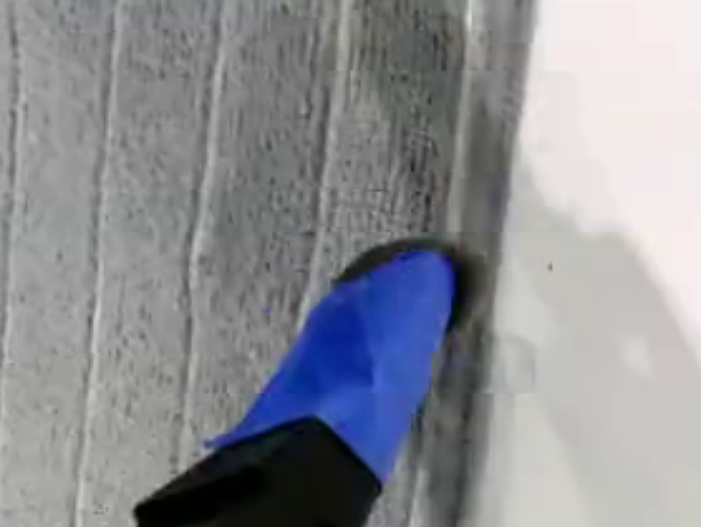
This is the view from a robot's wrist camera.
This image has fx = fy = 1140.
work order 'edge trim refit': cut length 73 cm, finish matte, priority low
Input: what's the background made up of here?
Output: a ridged grey surface beside a white one
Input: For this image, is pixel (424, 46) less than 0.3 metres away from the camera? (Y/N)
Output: Y
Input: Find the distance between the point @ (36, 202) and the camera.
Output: It's about 0.204 metres away.
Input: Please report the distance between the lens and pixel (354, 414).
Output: About 0.111 metres from the camera.
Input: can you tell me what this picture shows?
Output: a blue-tipped, black-based gripper finger reaches over a grey, textured surface with raised lines, next to a plain white area.
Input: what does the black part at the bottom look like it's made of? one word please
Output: plastic
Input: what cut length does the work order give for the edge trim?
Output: the cut length is listed as 73 cm.
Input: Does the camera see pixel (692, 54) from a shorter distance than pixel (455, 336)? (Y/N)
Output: Y
